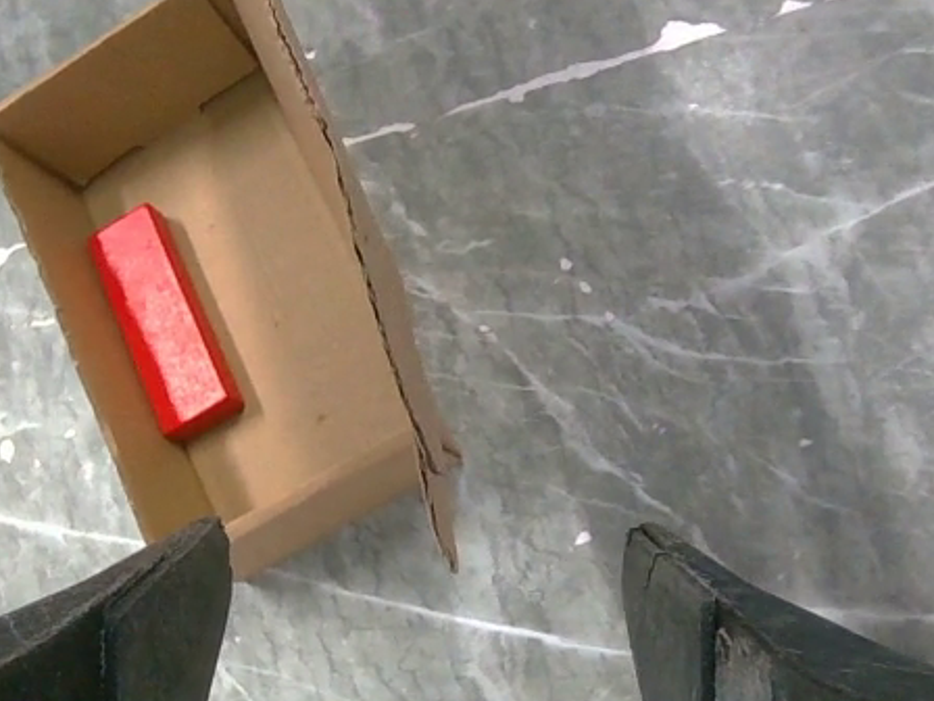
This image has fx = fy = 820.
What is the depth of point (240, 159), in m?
0.315
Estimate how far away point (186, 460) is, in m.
0.298
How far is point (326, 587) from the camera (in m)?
0.283
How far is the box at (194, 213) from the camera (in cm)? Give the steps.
Real size ≈ 18.5 cm
Endpoints: (119, 27), (323, 534)
Apparent size = sqrt((323 - 119)^2 + (534 - 27)^2) = 547 px
Distance from the camera = focal length * real size / apparent size = 820 * 18.5 / 547 = 27.7 cm
